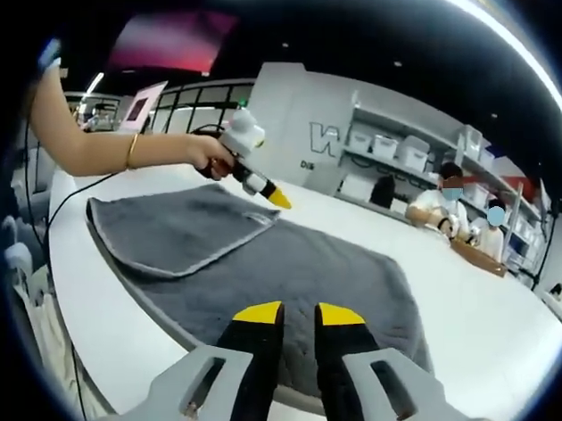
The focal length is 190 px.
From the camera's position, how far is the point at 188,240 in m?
0.207

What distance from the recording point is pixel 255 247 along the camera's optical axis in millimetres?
246

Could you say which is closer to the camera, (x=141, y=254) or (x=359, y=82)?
(x=141, y=254)

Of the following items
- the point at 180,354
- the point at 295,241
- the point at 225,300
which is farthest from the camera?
the point at 295,241

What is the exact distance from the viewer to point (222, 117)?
363.7 centimetres

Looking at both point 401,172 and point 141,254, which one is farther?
point 401,172

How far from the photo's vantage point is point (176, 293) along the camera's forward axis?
12.7cm

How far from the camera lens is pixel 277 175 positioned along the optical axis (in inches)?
114.79

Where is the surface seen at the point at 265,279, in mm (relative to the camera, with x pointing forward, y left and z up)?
(186, 17, -71)

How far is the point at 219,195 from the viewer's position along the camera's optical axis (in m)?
0.415

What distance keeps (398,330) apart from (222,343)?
168mm

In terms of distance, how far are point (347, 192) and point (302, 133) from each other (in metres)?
1.155

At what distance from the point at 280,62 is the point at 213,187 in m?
3.124

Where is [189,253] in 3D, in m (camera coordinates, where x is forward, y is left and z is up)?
(0.183, 0.099, -0.045)

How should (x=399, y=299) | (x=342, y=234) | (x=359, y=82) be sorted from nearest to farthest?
(x=399, y=299)
(x=342, y=234)
(x=359, y=82)

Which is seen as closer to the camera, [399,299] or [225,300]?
[225,300]

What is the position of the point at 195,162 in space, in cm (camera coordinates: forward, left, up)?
(29.6, 14.8, 8.3)

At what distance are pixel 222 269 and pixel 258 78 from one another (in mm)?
3322

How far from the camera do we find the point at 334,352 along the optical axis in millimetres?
57

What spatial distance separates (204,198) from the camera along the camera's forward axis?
371mm

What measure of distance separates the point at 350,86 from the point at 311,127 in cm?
96.6

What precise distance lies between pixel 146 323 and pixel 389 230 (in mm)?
718

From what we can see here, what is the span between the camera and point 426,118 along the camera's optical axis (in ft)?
6.608
